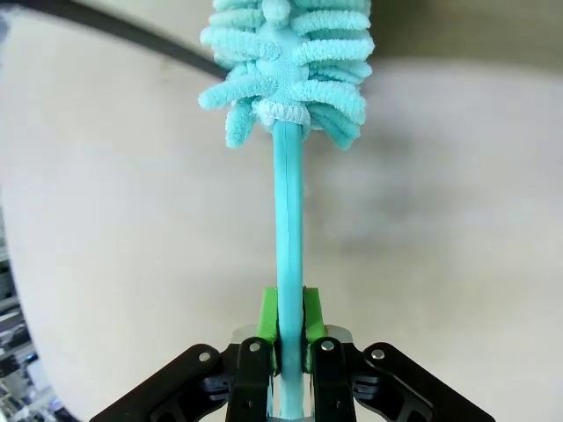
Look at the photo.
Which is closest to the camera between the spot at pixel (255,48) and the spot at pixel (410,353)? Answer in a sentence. Of the spot at pixel (410,353) and the spot at pixel (255,48), the one nearer the lens is the spot at pixel (255,48).
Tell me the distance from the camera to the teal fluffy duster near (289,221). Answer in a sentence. The distance from the camera to the teal fluffy duster near (289,221) is 4.7 in.
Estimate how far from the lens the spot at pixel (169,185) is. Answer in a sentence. The distance between the lens and the spot at pixel (169,185) is 8.4 in.
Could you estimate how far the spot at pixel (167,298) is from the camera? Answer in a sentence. The picture puts the spot at pixel (167,298) at a depth of 9.1 in.
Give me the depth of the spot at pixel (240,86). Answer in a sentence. The distance from the camera to the spot at pixel (240,86) is 4.3 in.
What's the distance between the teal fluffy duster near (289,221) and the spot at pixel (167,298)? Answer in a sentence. The distance from the teal fluffy duster near (289,221) to the spot at pixel (167,298) is 6.2 in.
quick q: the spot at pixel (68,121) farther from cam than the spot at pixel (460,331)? yes
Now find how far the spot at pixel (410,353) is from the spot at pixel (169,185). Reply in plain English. Straight-line distance, the spot at pixel (169,185) to the spot at pixel (410,353): 7.8 in.
